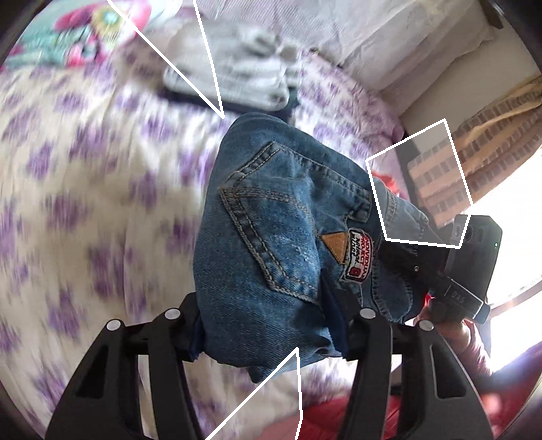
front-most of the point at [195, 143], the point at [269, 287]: the point at [269, 287]
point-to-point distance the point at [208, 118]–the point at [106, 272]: 247mm
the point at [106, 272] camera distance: 139mm
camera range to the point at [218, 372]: 149mm
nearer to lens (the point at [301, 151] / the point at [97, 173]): the point at [301, 151]
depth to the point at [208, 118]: 271mm
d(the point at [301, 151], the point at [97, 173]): 204mm
